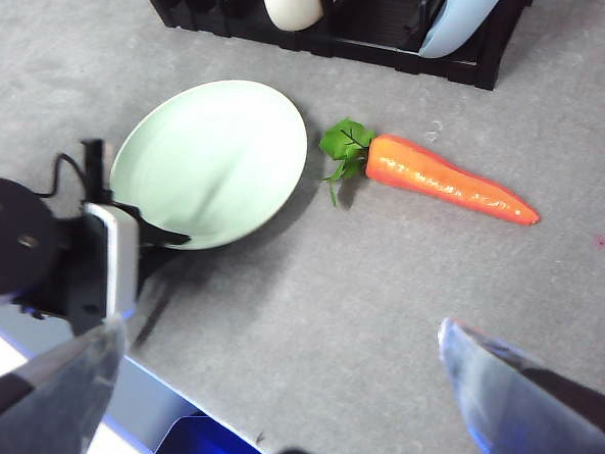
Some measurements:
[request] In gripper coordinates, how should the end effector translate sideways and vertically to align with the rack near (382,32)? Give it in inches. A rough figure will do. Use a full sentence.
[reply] Aligning the claw with the rack near (382,32) in the gripper's frame takes 4 inches to the right and 4 inches up.
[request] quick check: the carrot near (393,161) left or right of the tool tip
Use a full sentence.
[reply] In the photo, the carrot near (393,161) is found to the right of the gripper.
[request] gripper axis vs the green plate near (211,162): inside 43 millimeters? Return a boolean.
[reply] False
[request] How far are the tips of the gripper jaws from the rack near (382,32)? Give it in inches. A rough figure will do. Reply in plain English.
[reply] Straight-line range from the fingertips to the rack near (382,32): 17 inches.
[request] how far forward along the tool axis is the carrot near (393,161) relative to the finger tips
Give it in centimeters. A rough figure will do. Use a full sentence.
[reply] The gripper's remaining advance to be level with the carrot near (393,161) is 26 centimeters.
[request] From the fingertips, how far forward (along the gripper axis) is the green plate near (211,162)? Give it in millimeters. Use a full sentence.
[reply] The forward offset of the green plate near (211,162) from the gripper's fingertips along the approach axis is 349 millimeters.
